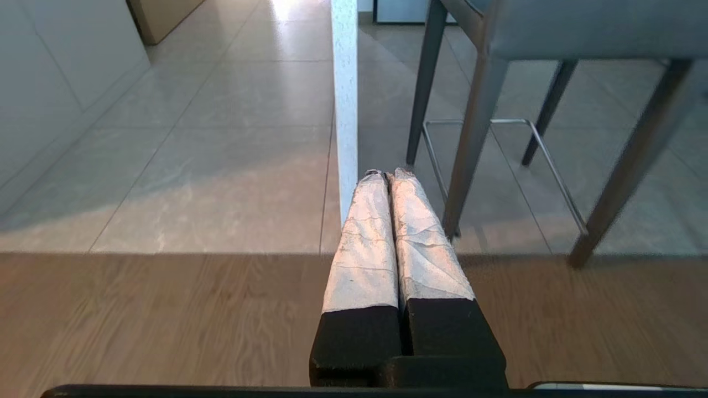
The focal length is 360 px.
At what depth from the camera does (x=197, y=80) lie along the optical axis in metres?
1.72

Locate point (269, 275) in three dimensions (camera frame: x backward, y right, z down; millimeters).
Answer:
(-920, -223, 182)

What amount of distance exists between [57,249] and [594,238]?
4.600 feet

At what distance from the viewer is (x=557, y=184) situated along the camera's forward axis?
1.18 meters

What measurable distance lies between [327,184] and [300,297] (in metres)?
0.42

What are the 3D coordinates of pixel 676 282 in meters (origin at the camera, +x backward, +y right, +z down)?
(-0.912, 0.819, 0.202)

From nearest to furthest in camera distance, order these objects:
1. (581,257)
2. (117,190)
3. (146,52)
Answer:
(581,257)
(117,190)
(146,52)

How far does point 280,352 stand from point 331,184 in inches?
21.97

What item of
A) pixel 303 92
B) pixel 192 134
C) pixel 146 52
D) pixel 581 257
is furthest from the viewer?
pixel 146 52

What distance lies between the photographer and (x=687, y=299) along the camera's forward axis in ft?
2.88

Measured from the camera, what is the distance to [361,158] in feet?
4.19

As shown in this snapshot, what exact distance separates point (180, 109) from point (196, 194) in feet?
1.94

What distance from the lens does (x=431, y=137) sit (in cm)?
138.0

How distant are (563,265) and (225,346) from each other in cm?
86.8

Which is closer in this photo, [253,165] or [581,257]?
[581,257]

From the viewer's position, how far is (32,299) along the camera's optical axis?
0.87 metres

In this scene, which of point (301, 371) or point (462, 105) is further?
point (462, 105)

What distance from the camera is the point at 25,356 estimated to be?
2.525 feet

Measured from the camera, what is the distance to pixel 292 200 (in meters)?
1.12

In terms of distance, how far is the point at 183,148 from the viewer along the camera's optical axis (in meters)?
1.31

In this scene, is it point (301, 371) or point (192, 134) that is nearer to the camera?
point (301, 371)

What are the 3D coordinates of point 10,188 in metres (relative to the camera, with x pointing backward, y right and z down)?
(-1.094, -1.067, -0.047)

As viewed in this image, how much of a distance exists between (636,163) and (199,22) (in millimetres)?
2505
